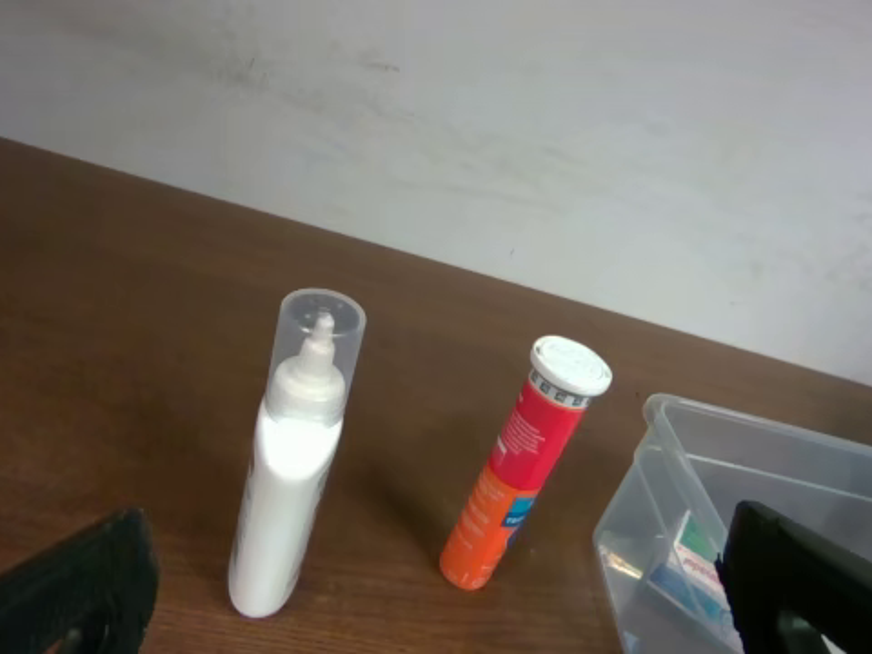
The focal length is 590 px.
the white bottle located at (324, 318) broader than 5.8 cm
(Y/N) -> N
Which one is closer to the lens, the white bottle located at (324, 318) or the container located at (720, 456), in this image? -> The white bottle is closest.
